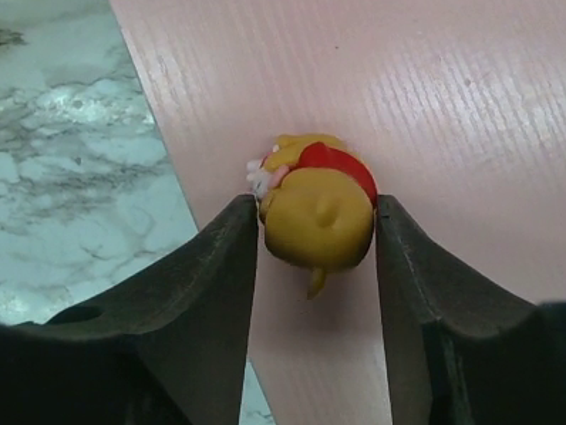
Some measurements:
**Question:** Guess how far the orange-yellow toy near <314, 192> is from the lens. [inches] Round it. Reply in plain English.
**Answer:** Roughly 5 in from the viewpoint.

